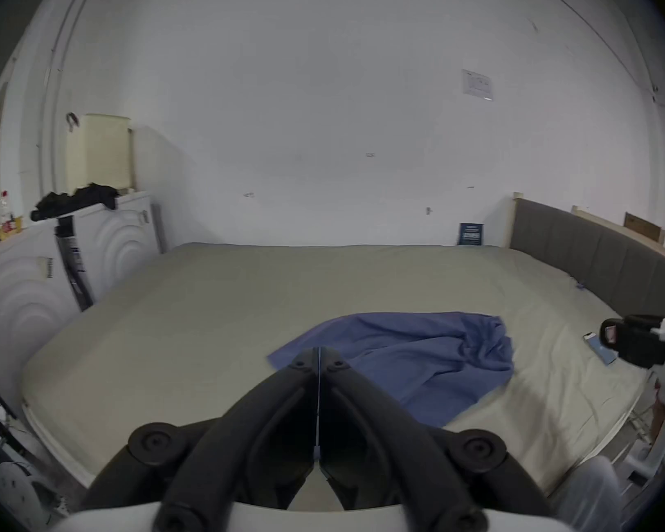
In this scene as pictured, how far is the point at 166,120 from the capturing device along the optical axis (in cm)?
93.5

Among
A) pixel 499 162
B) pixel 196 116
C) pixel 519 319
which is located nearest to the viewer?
pixel 519 319

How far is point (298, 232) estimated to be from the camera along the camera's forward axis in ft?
4.001

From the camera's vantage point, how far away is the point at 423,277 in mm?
820

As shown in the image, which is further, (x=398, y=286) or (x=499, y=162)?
(x=499, y=162)

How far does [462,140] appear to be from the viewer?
103.2cm

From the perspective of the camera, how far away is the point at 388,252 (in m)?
1.057

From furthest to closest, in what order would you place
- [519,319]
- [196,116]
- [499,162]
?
[499,162] > [196,116] > [519,319]

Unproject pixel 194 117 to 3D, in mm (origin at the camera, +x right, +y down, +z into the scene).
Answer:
(-753, -811, 948)

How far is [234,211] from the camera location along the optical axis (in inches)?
45.99

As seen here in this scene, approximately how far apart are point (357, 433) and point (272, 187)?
1199 millimetres

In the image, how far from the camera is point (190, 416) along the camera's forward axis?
30.1cm

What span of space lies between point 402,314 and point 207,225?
1151 mm

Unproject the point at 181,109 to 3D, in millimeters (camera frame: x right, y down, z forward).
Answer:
(-847, -878, 919)

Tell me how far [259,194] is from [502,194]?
143.6 centimetres

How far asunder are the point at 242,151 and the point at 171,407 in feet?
3.766

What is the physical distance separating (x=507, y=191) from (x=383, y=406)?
1.599 m

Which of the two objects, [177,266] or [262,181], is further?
[262,181]

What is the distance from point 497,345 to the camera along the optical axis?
1.466 feet

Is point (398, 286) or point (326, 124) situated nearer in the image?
point (398, 286)

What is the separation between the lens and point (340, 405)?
0.257ft

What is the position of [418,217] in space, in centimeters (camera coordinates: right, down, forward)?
(47.3, -26.1, 120.3)

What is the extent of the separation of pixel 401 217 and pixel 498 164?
72.6 cm
